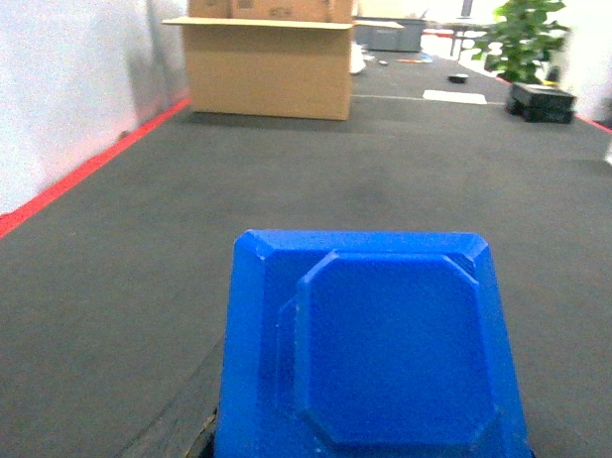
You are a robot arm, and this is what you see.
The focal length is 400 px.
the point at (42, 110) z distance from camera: 72.9 cm.
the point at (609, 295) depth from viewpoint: 48.4 cm.
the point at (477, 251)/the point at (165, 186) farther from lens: The point at (165, 186).
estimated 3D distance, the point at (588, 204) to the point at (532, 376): 49.4 cm.
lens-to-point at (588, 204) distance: 72.1 cm.
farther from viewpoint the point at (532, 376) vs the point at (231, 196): The point at (231, 196).
